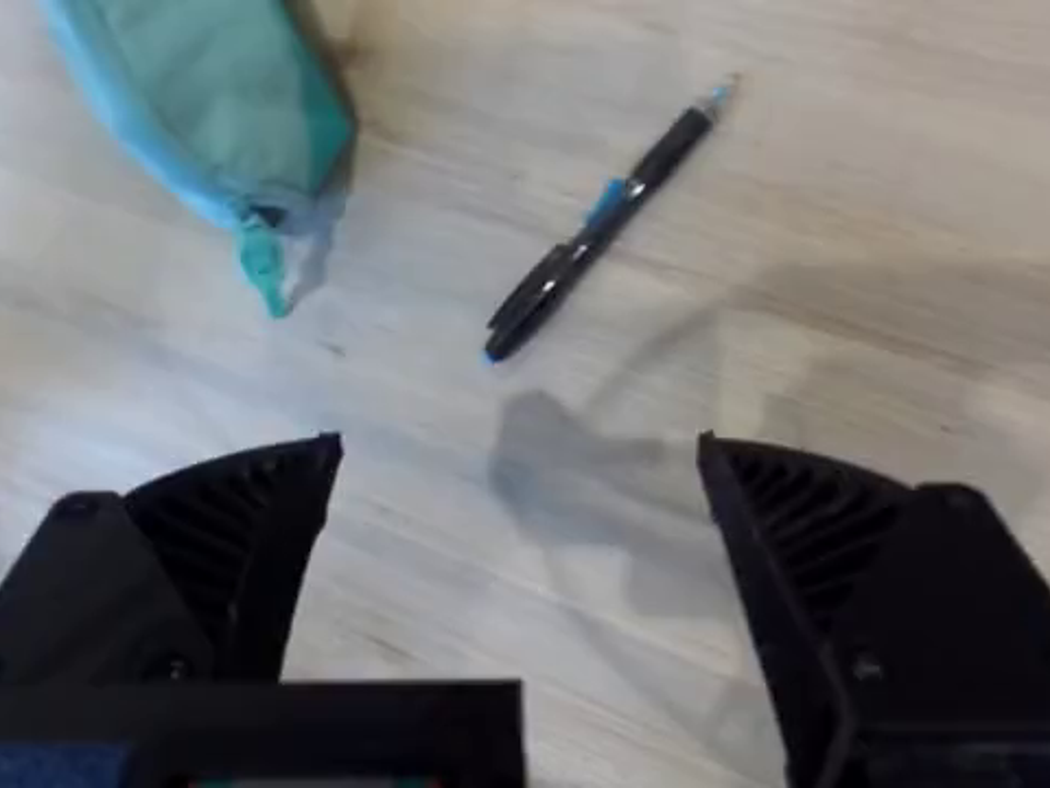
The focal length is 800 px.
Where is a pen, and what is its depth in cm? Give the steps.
Position in the image: (596, 230)
Endpoints: (485, 357), (716, 88)
Size in pixels = sqrt((716 - 485)**2 + (357 - 88)**2) = 355 px
Actual size ~ 13.9 cm
Depth = focal length * actual size / size in pixels = 800 * 13.9 / 355 = 31.3 cm
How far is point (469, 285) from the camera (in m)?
0.34
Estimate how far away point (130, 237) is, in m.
0.38
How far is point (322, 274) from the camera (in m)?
0.36
